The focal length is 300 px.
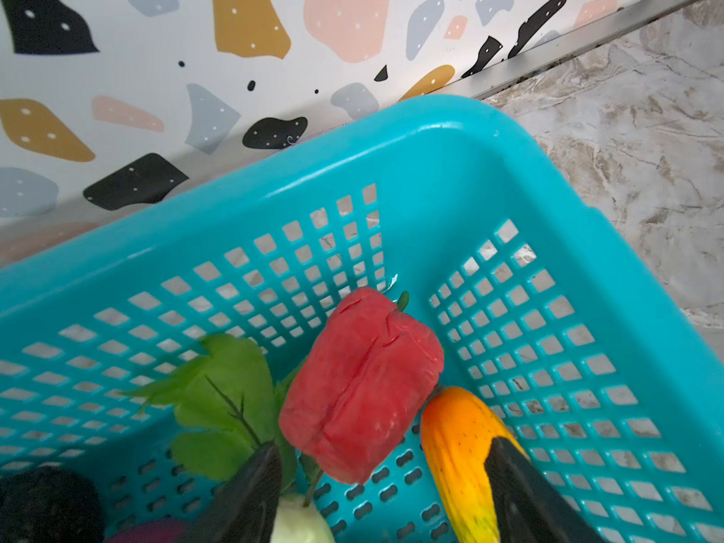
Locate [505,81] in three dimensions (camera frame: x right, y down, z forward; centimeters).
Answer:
(12.8, -15.7, 27.0)

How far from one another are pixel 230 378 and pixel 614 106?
0.334 metres

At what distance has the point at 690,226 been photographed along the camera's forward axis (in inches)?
8.10

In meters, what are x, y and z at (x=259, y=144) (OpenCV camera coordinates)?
(-0.077, -0.090, 0.243)

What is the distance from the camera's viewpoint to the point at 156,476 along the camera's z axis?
0.164 m

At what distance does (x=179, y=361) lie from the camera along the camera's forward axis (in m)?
0.139

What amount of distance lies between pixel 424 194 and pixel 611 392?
0.098m

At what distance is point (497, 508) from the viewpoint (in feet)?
0.268

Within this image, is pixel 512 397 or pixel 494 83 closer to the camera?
pixel 512 397

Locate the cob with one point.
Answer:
(457, 451)

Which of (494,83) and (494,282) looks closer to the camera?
(494,282)

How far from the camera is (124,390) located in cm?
13.8

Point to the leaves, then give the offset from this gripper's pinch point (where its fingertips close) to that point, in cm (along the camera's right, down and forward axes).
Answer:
(227, 390), offset (-6.8, -0.3, 5.3)

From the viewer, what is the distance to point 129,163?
21.0 centimetres

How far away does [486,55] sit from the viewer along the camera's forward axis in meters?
0.276

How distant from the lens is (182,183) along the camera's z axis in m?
0.240

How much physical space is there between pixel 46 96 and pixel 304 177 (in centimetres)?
15.8

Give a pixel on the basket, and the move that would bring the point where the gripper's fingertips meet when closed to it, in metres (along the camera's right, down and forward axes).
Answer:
(424, 155), offset (0.018, -0.095, 0.023)

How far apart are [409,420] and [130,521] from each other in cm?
15.3

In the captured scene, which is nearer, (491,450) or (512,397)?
(491,450)
